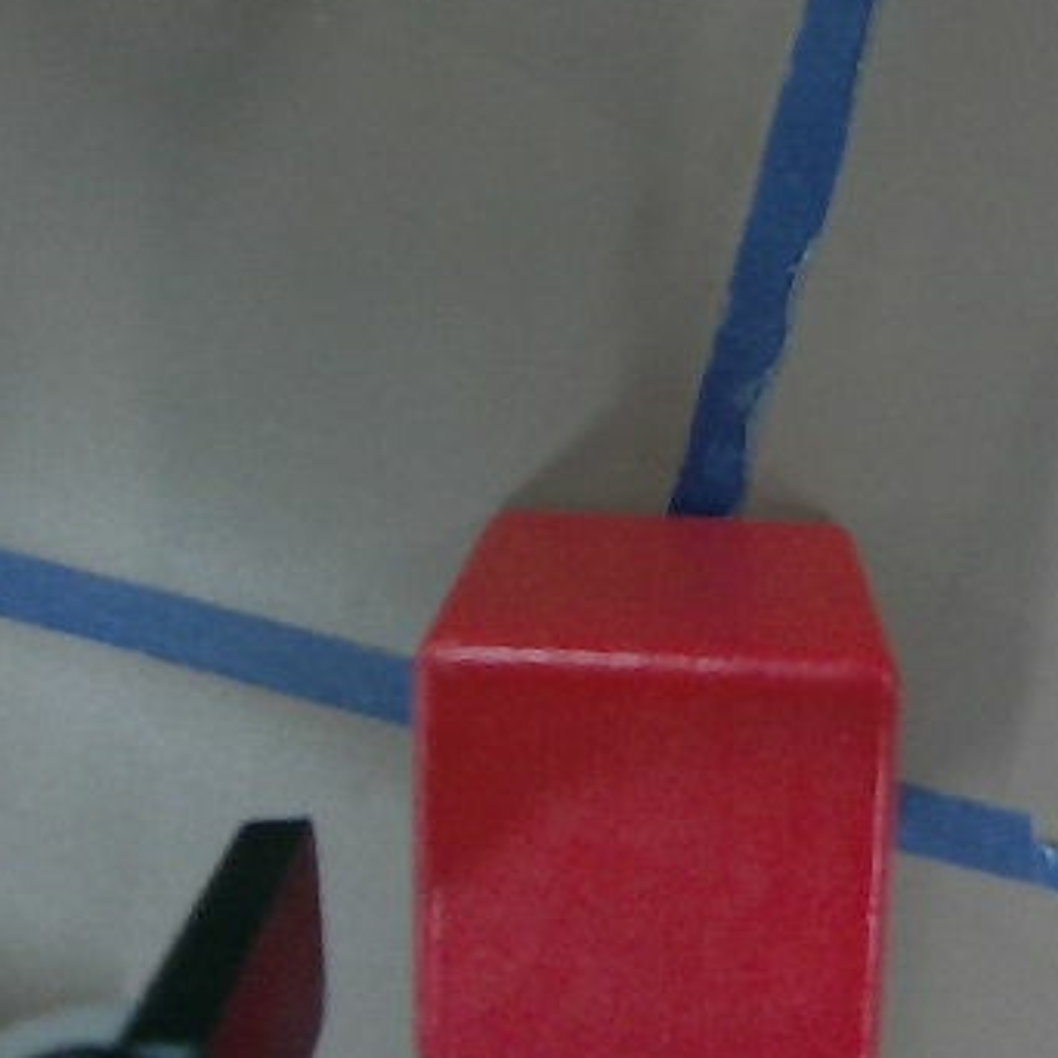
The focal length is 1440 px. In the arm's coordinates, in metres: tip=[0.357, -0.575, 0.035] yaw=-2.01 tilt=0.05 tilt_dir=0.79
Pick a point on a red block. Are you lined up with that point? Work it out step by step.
Red block: pixel (660, 805)
Going straight down, the gripper lands at: (746, 842)
Error right in the image ~ -0.009 m
Error up in the image ~ 0.010 m
Image right, in the arm's axes = (cos(yaw), sin(yaw)) = (cos(-2.01), sin(-2.01)) = (-0.425, -0.905)
Image up, in the arm's axes = (-sin(yaw), cos(yaw)) = (0.905, -0.425)
Move = error right * image right + error up * image up = -0.009 * (-0.425, -0.905) + 0.010 * (0.905, -0.425) = (0.013, 0.004) m
New position = tip + move = (0.357, -0.575) + (0.013, 0.004) = (0.370, -0.571) m
Distance to move = sqrt(0.013**2 + 0.004**2) = 0.014 m
Lined up (within 0.02 m)? 0.014 < 0.02, so yes
